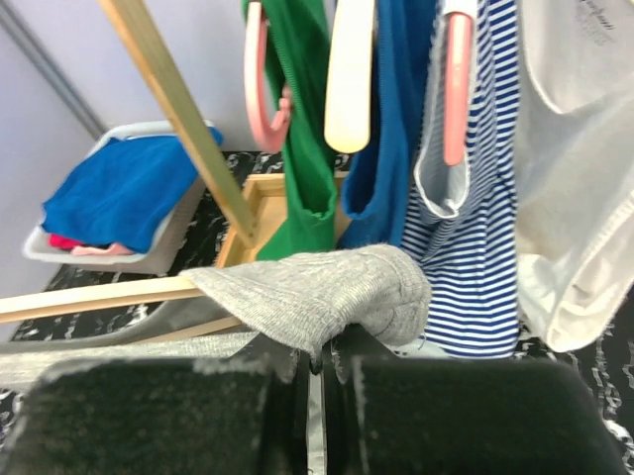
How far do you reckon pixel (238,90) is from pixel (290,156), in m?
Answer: About 0.466 m, straight-line.
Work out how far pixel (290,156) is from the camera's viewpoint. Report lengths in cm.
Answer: Depth: 34.1 cm.
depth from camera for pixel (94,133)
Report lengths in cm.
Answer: 88.4 cm.
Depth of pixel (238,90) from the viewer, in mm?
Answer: It's about 735 mm away.
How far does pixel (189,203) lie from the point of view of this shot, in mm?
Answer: Estimated at 751 mm.
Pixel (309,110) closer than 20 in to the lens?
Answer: yes
